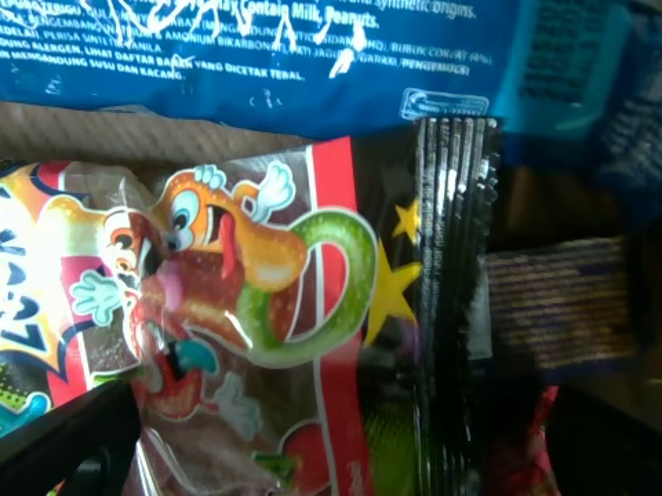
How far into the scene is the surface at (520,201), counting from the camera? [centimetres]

9.9 centimetres

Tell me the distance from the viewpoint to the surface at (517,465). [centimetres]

10.0 centimetres

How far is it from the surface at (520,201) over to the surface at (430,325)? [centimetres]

3.9 centimetres

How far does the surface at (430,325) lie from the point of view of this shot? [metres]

0.082 metres

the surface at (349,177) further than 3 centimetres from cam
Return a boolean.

true

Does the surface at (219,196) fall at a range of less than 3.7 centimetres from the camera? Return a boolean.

false

